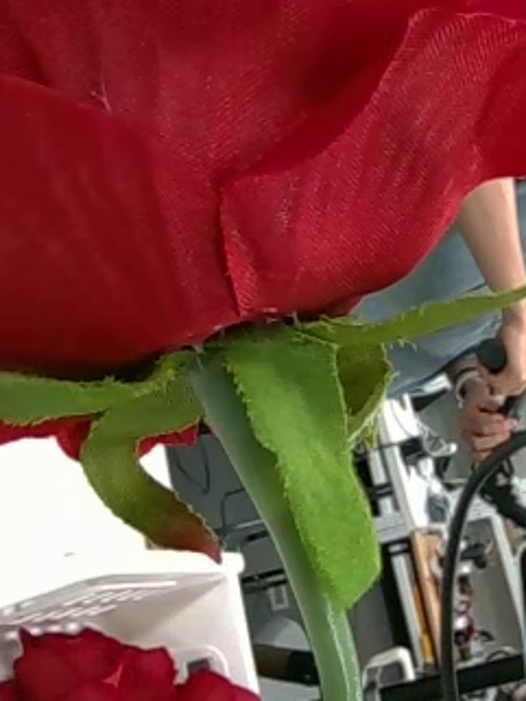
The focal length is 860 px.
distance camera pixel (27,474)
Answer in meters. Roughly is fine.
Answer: about 0.69 meters
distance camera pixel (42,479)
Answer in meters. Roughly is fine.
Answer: about 0.71 meters
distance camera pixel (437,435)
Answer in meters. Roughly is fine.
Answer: about 3.05 meters
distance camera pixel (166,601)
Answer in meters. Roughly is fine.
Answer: about 0.71 meters
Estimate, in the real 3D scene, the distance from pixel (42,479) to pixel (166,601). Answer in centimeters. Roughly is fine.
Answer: about 14 centimeters
